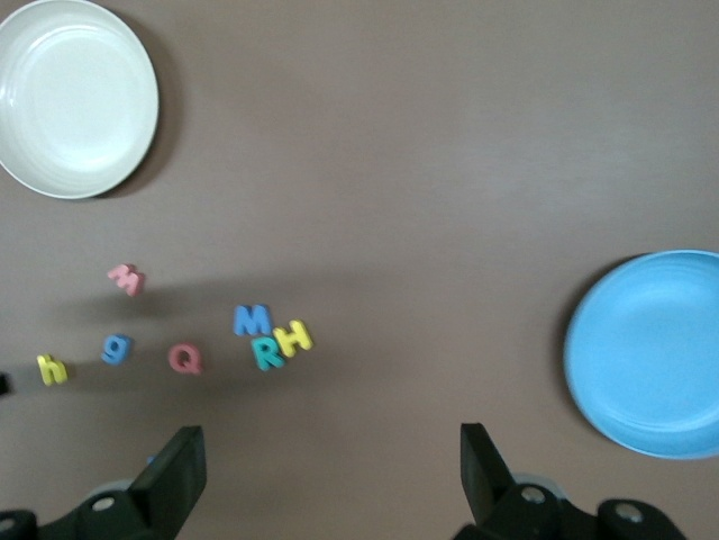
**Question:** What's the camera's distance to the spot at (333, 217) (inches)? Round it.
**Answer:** Approx. 18 inches

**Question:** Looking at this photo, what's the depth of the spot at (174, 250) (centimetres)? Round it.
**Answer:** Approx. 47 centimetres

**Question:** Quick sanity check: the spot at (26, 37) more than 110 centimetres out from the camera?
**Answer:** No

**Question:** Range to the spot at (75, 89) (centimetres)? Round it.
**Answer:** Approx. 46 centimetres

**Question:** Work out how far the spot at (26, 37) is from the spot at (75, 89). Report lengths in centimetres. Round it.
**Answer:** Approx. 7 centimetres

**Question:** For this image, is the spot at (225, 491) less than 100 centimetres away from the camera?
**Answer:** Yes

